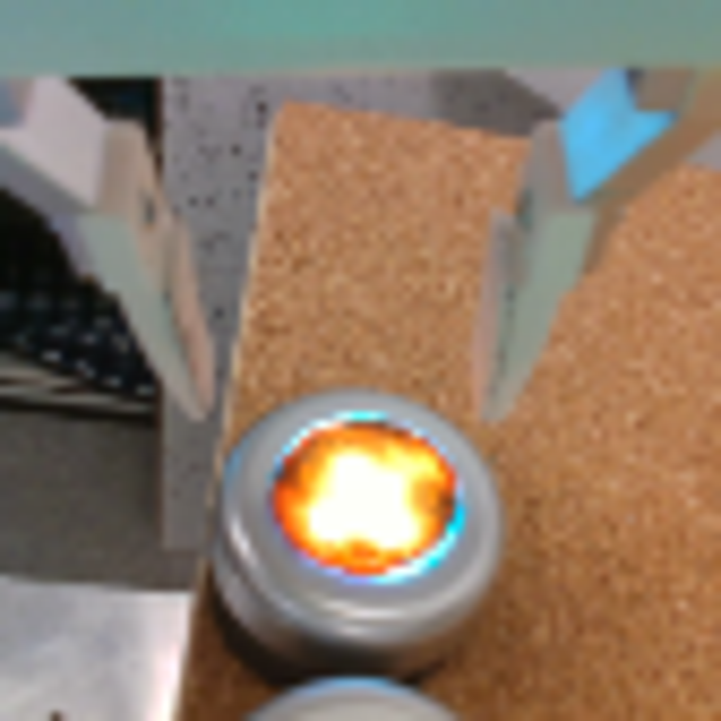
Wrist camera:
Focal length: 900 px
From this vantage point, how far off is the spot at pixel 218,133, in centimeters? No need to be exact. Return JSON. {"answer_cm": 103}
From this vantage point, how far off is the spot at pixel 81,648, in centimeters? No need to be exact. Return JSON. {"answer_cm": 64}
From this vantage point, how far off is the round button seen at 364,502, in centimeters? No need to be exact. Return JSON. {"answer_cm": 20}
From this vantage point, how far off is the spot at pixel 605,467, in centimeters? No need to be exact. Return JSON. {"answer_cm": 27}
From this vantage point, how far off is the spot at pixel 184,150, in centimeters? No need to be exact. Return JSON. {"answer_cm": 104}
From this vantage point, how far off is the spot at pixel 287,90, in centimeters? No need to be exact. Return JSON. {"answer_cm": 100}
